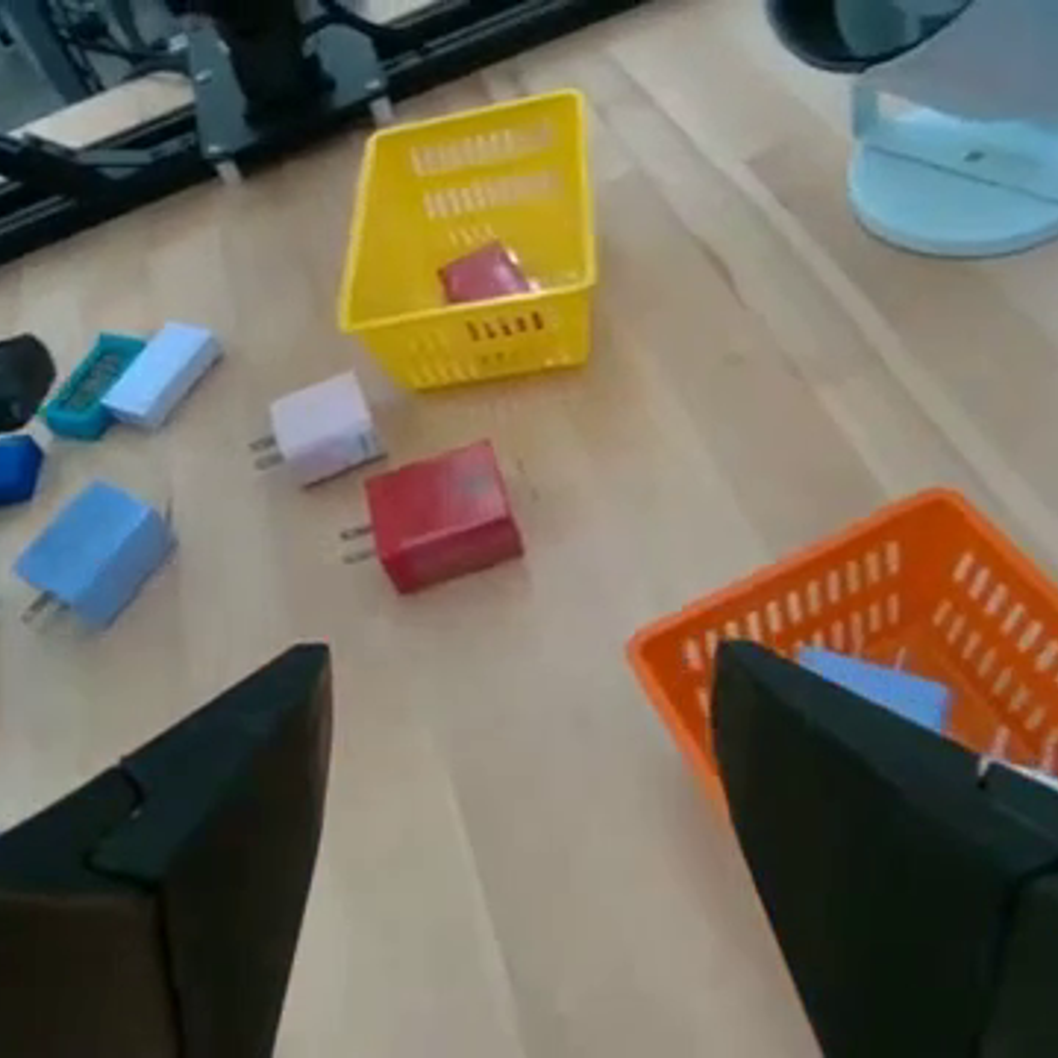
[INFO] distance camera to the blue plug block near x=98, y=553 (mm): 412
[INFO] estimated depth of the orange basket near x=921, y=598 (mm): 311
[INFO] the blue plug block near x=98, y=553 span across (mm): 55
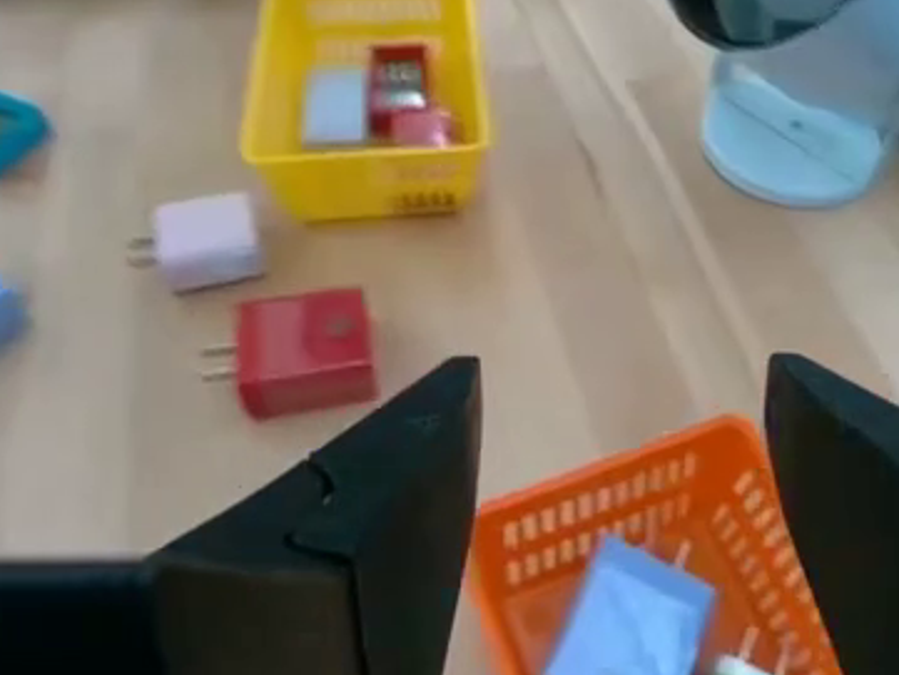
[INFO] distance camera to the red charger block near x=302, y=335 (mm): 338
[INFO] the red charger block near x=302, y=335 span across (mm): 53
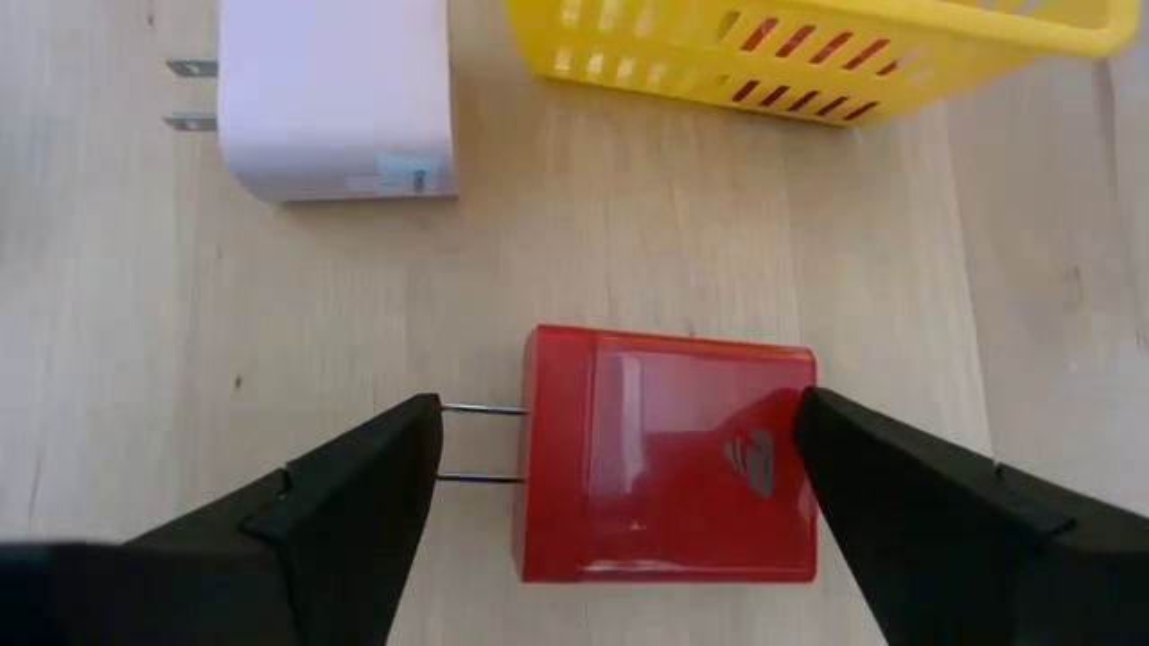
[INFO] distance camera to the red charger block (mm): 101
